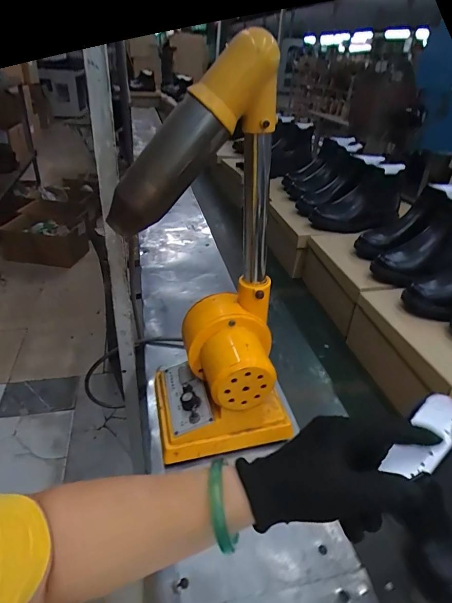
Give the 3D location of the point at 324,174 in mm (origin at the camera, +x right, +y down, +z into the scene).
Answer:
(300, -386, 1156)

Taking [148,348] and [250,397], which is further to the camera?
[148,348]

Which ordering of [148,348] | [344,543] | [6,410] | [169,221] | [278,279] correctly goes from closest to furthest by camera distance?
1. [344,543]
2. [148,348]
3. [278,279]
4. [169,221]
5. [6,410]

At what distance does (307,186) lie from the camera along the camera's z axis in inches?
46.44

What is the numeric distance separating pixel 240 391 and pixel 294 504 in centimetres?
22.9

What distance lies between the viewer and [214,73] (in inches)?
15.02

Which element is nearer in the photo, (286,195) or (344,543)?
(344,543)

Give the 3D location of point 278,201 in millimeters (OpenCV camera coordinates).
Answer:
(163, -313, 1194)

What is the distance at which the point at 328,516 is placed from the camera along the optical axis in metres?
0.267

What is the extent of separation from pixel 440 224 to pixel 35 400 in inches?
64.78

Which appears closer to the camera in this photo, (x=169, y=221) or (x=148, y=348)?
(x=148, y=348)

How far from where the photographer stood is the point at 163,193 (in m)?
0.417

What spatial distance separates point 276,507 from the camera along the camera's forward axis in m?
0.276

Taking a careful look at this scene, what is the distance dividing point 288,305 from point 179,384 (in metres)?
0.422

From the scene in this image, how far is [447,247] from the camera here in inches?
30.85

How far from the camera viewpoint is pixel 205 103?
0.377 metres

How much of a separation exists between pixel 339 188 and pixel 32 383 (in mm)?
1518

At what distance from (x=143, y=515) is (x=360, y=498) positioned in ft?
0.523

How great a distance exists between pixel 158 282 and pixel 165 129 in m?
0.608

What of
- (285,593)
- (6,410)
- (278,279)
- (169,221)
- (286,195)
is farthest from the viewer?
(6,410)

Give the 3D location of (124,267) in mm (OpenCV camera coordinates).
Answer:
(-170, -57, 637)

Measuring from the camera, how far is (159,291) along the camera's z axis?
0.918m

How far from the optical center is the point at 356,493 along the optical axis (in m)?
0.263
